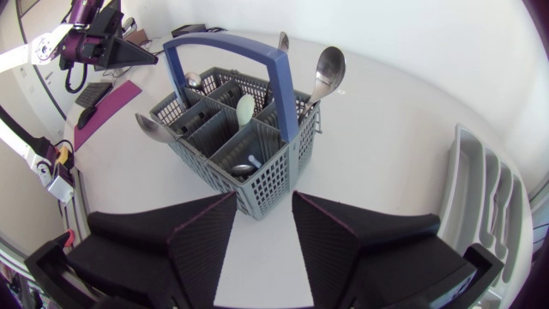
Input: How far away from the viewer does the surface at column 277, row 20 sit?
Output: 70.0 centimeters
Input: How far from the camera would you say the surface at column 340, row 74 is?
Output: 19.0 centimeters
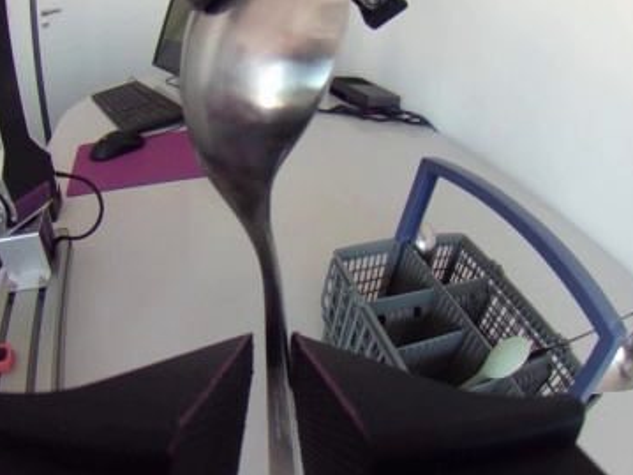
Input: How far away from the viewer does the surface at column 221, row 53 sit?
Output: 7.3 centimeters
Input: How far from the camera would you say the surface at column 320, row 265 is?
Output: 51.9 centimeters
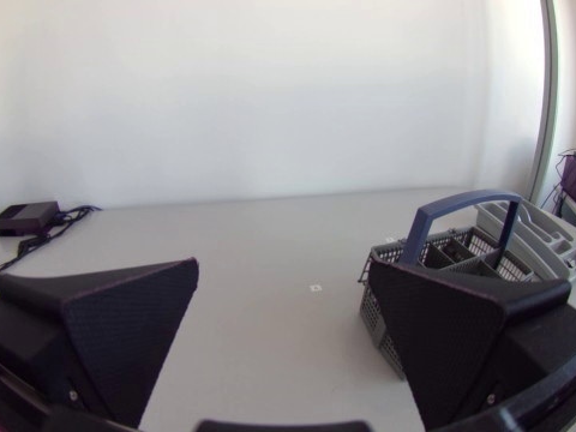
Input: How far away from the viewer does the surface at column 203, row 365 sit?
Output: 30.1 centimeters
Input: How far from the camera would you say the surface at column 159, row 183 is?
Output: 69.3 centimeters
